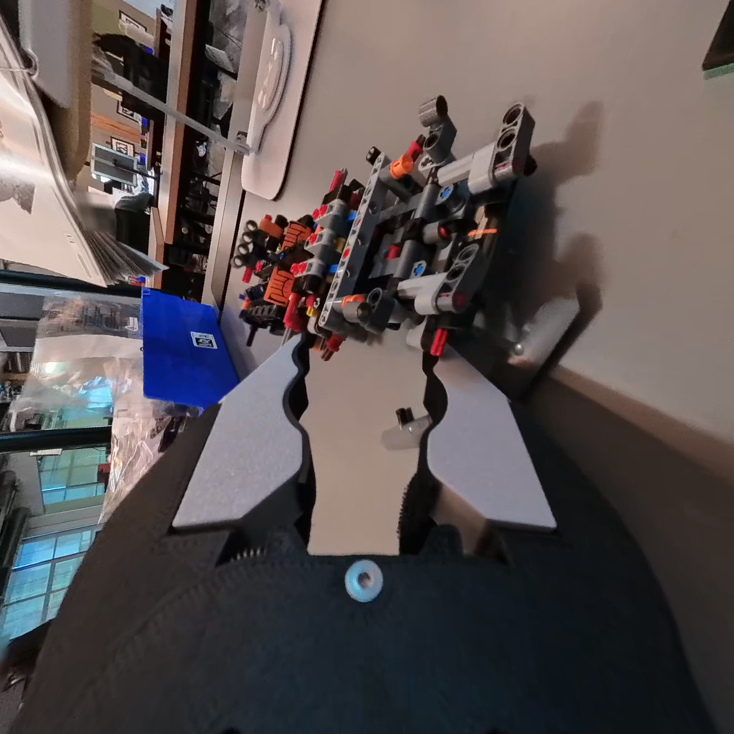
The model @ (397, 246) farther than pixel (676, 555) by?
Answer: Something like 47 millimetres.
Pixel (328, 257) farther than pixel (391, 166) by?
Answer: Something like 20 millimetres.
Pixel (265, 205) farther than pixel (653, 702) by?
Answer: Something like 311 millimetres.
